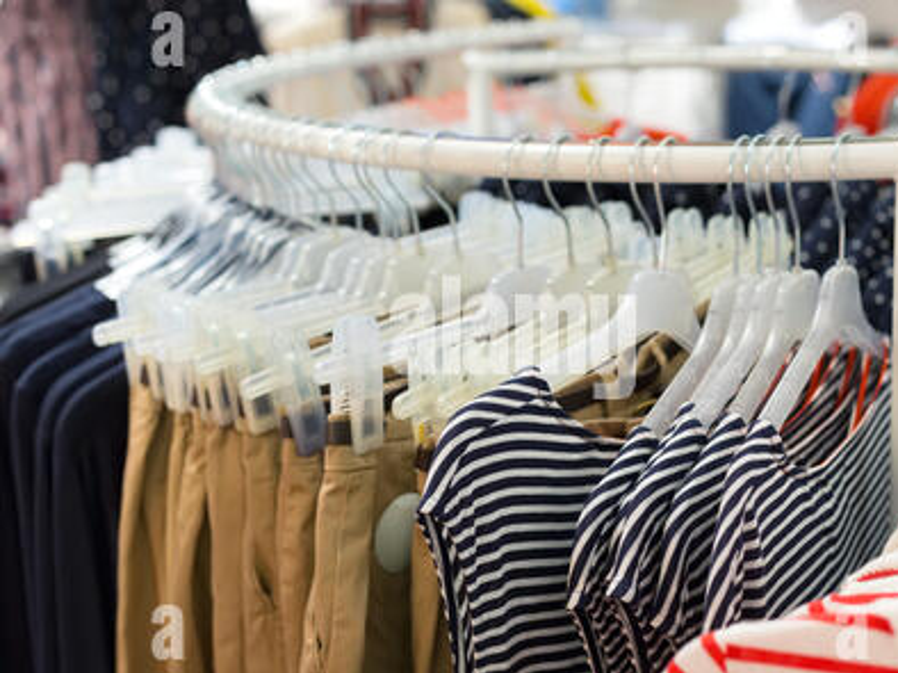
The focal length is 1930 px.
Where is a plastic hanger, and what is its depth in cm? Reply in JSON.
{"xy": [828, 320], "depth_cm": 133.3}
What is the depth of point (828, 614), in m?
1.02
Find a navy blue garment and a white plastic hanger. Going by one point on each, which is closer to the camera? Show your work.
Navy blue garment: pixel (30, 439), depth: about 159.1 cm
White plastic hanger: pixel (714, 325), depth: about 135.0 cm
Depths: 135.0 < 159.1
Answer: white plastic hanger
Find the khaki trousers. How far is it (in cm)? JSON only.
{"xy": [142, 541], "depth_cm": 154.2}
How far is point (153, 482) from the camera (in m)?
1.53
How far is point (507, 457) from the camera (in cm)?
123.7
